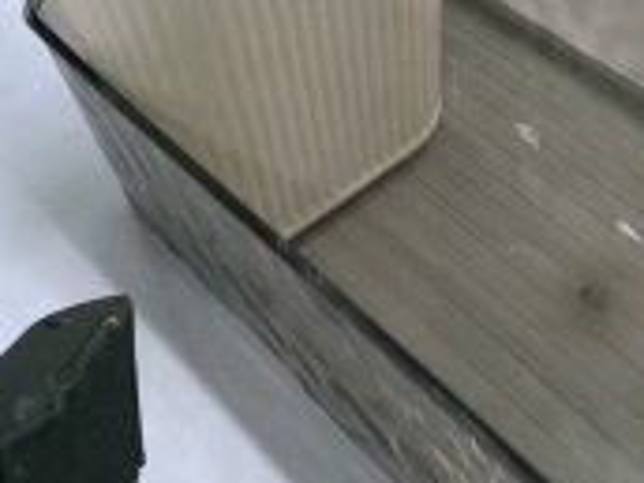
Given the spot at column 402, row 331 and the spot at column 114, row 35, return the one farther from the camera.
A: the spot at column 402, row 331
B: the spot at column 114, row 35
A
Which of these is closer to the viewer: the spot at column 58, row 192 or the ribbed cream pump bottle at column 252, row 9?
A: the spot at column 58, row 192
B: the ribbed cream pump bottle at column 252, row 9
B
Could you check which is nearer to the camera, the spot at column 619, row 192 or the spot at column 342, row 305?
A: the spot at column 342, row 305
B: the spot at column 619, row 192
A
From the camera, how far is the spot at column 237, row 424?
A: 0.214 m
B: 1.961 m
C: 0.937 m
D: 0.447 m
A
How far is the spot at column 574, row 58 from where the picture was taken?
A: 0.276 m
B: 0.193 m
A
